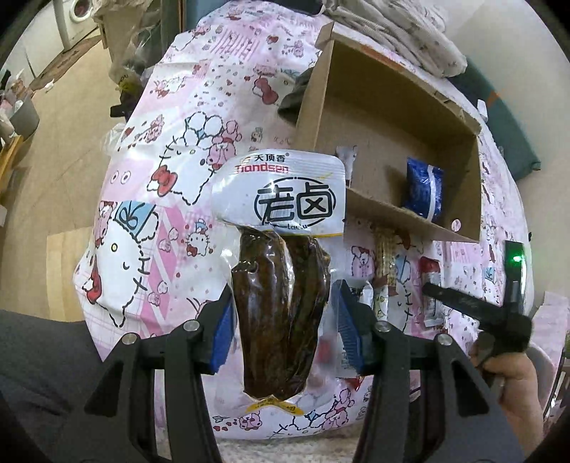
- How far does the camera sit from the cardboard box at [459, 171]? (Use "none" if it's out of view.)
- It's roughly 27.6 cm from the lens.
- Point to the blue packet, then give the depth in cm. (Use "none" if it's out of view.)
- [423, 192], 27.0 cm
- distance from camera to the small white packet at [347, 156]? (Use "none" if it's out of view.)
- 27.3 cm, roughly.
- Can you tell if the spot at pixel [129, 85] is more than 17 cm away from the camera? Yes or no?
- yes
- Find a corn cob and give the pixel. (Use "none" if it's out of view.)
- none
